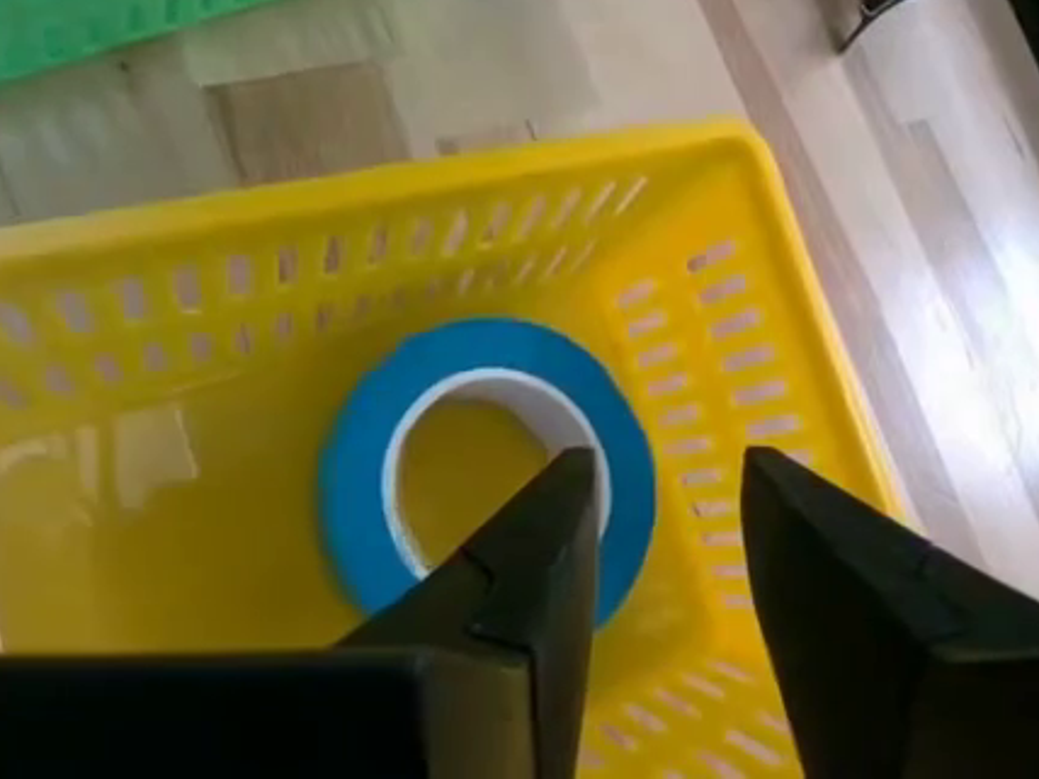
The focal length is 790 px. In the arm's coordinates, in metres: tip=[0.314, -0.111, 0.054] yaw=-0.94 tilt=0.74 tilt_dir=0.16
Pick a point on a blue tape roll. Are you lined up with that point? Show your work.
Blue tape roll: pixel (523, 362)
Spot straight below the gripper: (530, 512)
Offset right in the image ~ -0.010 m
Offset up in the image ~ 0.026 m
Image right, in the arm's axes = (cos(yaw), sin(yaw)) = (cos(-0.94), sin(-0.94)) = (0.590, -0.808)
Image up, in the arm's axes = (-sin(yaw), cos(yaw)) = (0.808, 0.590)
Move = offset right * image right + offset up * image up = -0.010 * (0.590, -0.808) + 0.026 * (0.808, 0.590) = (0.015, 0.023) m
New position = tip + move = (0.314, -0.111) + (0.015, 0.023) = (0.329, -0.088) m
Length of the move = sqrt(0.015**2 + 0.023**2) = 0.027 m
Lined up (within 0.02 m)? 0.027 >= 0.02, so no
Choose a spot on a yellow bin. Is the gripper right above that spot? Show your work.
Yellow bin: pixel (86, 370)
Spot straight below the gripper: (530, 512)
Offset right in the image ~ -0.081 m
Offset up in the image ~ 0.017 m
Image right, in the arm's axes = (cos(yaw), sin(yaw)) = (cos(-0.94), sin(-0.94)) = (0.590, -0.808)
Image up, in the arm's axes = (-sin(yaw), cos(yaw)) = (0.808, 0.590)
Move = offset right * image right + offset up * image up = -0.081 * (0.590, -0.808) + 0.017 * (0.808, 0.590) = (-0.034, 0.075) m
New position = tip + move = (0.314, -0.111) + (-0.034, 0.075) = (0.280, -0.036) m
Length of the move = sqrt((-0.034)**2 + 0.075**2) = 0.082 m
Lined up (within 0.02 m)? 0.082 >= 0.02, so no
